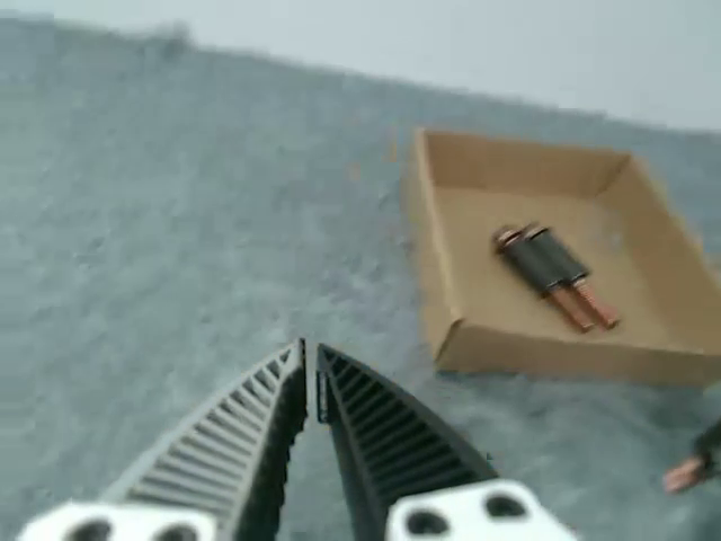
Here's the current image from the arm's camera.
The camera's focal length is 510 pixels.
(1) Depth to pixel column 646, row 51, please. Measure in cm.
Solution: 42.7 centimetres
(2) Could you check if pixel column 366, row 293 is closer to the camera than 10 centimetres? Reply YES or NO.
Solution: NO
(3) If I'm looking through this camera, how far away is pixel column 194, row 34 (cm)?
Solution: 39.6 centimetres
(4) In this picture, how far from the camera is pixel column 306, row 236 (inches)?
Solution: 11.1 inches
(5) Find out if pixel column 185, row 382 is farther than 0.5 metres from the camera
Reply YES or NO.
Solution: NO
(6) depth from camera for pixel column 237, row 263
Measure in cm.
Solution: 25.6 centimetres
